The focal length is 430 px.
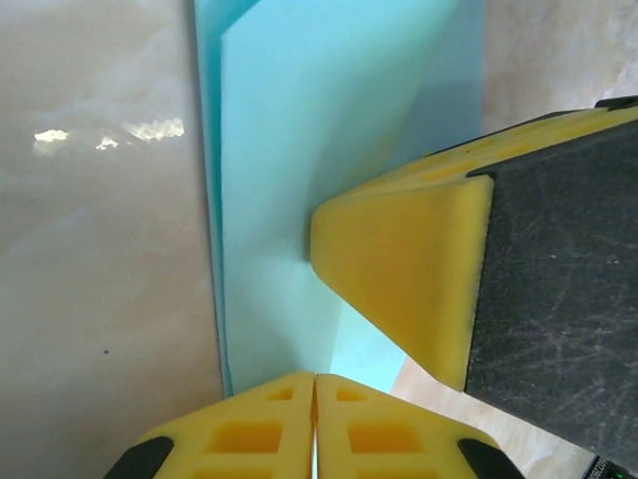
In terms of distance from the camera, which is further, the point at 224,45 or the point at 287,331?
the point at 287,331

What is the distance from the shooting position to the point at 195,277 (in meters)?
0.08

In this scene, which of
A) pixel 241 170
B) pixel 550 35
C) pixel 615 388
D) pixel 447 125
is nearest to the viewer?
pixel 615 388

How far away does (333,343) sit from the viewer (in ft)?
0.35

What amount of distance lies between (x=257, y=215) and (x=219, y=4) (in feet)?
0.12

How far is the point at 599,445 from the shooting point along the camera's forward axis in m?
0.06

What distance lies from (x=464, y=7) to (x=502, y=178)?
0.08 m

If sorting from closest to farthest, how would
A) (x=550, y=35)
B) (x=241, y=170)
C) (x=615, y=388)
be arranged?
(x=615, y=388) → (x=241, y=170) → (x=550, y=35)

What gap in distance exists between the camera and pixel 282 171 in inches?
3.42

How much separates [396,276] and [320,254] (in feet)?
0.07

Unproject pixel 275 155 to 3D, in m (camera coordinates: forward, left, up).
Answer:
(0.085, 0.009, 0.017)

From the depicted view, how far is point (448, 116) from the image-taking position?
0.12m

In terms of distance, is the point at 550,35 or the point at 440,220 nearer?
the point at 440,220

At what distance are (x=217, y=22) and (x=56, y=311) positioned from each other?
5.3 centimetres

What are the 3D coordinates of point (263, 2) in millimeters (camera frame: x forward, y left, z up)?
(77, 10, 43)

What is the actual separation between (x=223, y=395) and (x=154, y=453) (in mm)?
28

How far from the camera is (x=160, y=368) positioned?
3.01 inches

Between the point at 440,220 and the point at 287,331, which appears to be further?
the point at 287,331

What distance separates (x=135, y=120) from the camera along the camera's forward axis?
0.07m

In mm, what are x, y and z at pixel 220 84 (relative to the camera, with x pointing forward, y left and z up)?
(74, 17, 27)

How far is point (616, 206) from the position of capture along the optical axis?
0.05 metres

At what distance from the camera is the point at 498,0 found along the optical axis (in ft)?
0.42

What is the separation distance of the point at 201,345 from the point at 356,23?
0.07 m
